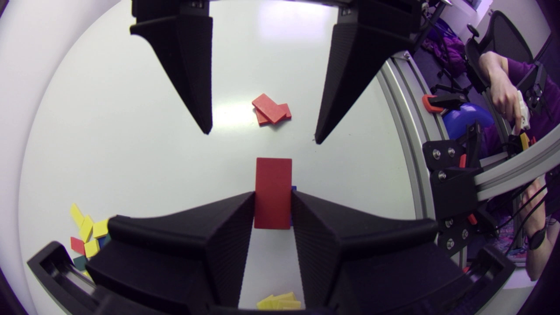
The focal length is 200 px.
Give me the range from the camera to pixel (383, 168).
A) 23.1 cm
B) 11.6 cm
A)
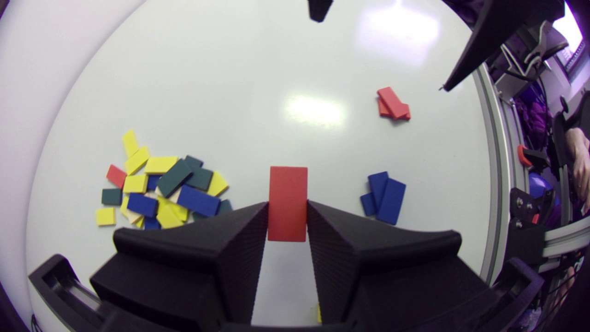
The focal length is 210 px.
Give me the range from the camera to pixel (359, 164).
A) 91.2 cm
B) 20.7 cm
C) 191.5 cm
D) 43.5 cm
B)
